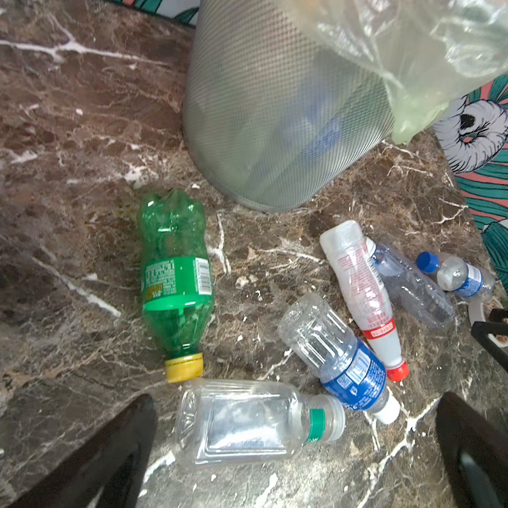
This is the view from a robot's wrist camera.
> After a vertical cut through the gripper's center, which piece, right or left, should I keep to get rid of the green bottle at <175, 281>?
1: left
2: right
2
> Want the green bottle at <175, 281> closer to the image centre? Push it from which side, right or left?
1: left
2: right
1
